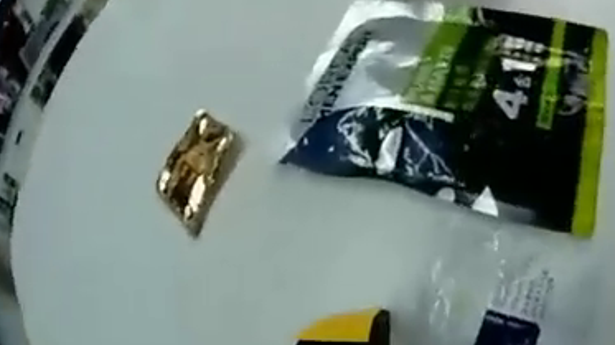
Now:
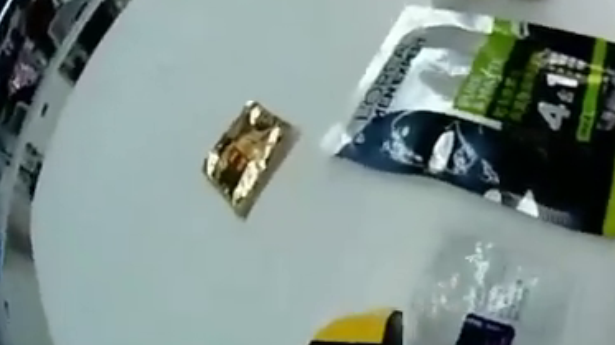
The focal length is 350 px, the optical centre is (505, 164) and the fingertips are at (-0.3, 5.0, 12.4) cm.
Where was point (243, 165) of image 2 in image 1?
[192, 180]
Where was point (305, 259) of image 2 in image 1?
[256, 276]
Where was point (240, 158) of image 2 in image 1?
[190, 172]
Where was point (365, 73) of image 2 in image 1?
[311, 72]
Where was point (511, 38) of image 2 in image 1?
[464, 26]
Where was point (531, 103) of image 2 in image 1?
[486, 91]
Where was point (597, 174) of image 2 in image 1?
[562, 164]
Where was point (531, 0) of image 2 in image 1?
out of view
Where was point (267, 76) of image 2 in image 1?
[217, 84]
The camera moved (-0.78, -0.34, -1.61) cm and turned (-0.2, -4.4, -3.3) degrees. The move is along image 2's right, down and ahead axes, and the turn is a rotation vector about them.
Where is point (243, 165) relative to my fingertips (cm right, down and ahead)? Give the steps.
Match in image 1: (192, 180)
Lens distortion: too large to triangulate
Depth ≈ 17.1 cm
Right of the camera ≈ -16.2 cm
Down from the camera ≈ 0.1 cm
Offset = (right, down, depth) - fingertips = (-16.2, 0.1, 17.1) - (-0.3, 5.0, 12.4) = (-15.9, -4.9, 4.7) cm
Between the fingers? no
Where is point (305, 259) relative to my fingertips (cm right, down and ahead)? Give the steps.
Match in image 1: (256, 276)
Lens distortion: too large to triangulate
Depth ≈ 14.9 cm
Right of the camera ≈ -9.9 cm
Down from the camera ≈ 4.8 cm
Offset = (right, down, depth) - fingertips = (-9.9, 4.8, 14.9) - (-0.3, 5.0, 12.4) = (-9.6, -0.2, 2.5) cm
Between the fingers? no
